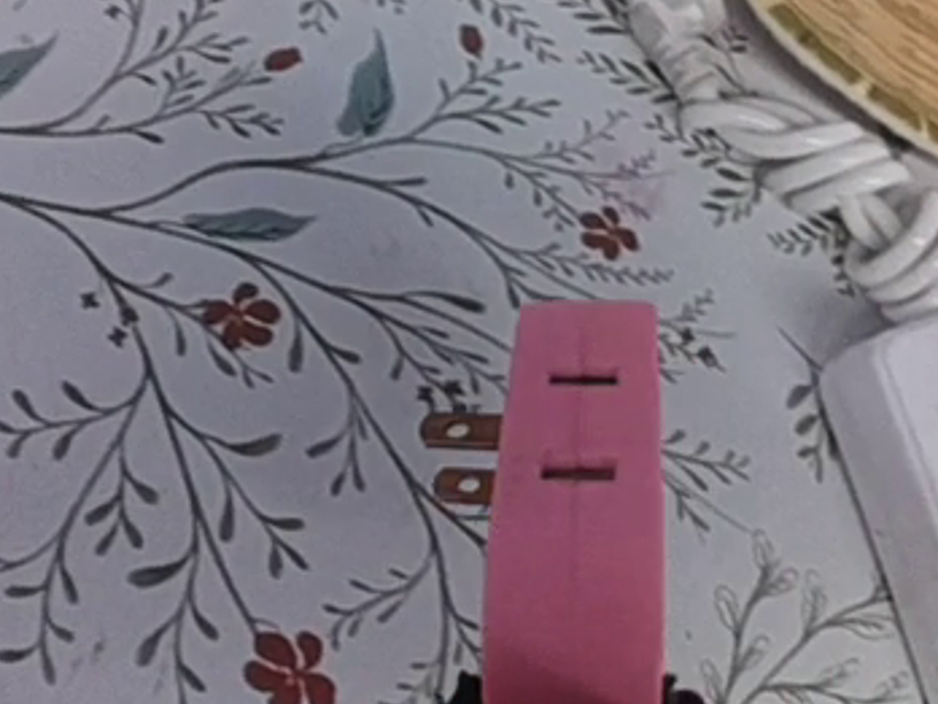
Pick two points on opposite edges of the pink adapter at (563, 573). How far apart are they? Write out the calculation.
True size ~ 1.6 cm
Opposite edges: (486, 573), (664, 573)
Size in the image = 664 - 486 = 178 px
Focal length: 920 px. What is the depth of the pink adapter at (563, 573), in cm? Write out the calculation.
Distance from the camera = focal length * true size / size in the image = 920 * 1.6 / 178 = 8.3 cm
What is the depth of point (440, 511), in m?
0.188
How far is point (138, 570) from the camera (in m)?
0.163
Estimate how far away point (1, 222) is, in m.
0.180
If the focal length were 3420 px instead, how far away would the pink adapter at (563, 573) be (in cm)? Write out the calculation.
Distance from the camera = focal length * true size / size in the image = 3420 * 1.6 / 178 = 30.7 cm
